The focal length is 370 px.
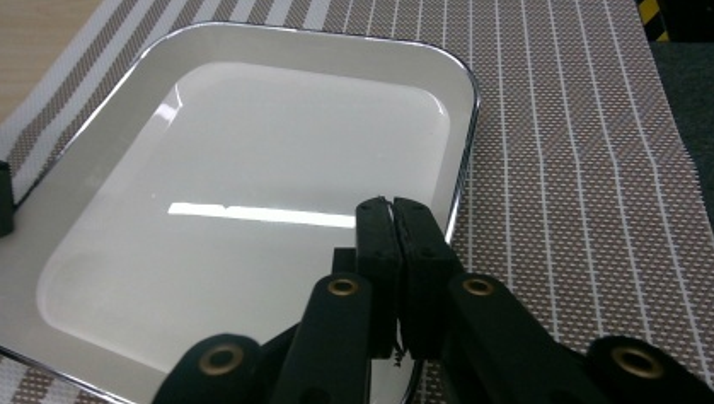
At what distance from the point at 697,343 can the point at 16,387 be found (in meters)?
0.198

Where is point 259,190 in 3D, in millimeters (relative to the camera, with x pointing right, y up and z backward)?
(-37, 4, -141)

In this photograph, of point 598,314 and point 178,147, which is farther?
point 178,147

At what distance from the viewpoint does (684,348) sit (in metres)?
0.107

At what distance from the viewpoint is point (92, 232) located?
0.140m

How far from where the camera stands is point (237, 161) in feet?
0.506

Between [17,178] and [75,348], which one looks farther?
[17,178]

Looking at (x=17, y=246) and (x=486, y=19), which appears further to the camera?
(x=486, y=19)

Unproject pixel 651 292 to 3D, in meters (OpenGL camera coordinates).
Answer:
(0.093, -0.028, -0.115)

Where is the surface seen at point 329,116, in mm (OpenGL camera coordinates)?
(-12, 37, -161)

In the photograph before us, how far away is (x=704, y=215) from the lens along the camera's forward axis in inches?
4.92

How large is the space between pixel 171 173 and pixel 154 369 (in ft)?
0.265

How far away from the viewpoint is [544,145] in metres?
0.146

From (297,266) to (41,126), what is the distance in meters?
0.164

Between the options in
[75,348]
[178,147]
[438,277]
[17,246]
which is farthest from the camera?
[178,147]

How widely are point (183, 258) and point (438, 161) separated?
0.101m

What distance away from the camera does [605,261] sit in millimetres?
122

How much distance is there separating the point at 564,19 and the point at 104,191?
8.89 inches

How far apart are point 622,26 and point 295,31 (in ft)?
0.503

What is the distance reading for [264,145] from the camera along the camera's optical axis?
15.6 centimetres

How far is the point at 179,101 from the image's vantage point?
176 millimetres

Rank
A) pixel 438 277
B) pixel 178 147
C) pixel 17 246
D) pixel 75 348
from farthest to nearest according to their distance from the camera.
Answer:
pixel 178 147 → pixel 17 246 → pixel 75 348 → pixel 438 277

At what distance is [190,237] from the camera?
0.131 metres
